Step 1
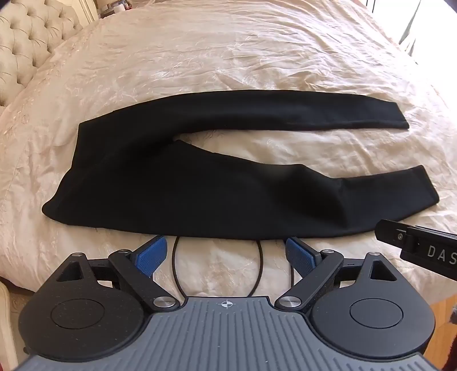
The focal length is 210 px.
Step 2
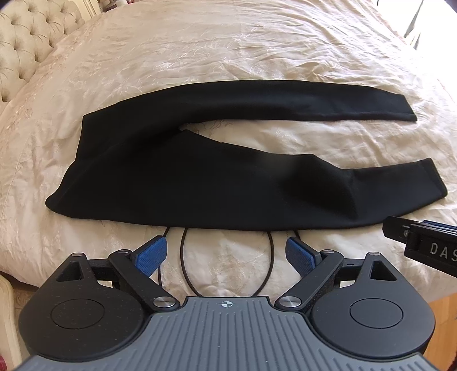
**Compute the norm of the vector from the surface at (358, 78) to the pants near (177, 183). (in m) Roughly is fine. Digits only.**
0.50

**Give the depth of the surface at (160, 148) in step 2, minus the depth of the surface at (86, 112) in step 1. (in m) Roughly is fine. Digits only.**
-0.11

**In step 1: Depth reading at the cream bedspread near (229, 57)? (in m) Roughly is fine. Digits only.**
0.50

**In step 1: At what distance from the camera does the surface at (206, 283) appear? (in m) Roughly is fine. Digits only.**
0.26

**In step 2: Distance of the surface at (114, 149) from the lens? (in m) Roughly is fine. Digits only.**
0.36

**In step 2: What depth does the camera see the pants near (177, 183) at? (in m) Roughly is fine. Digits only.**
0.33

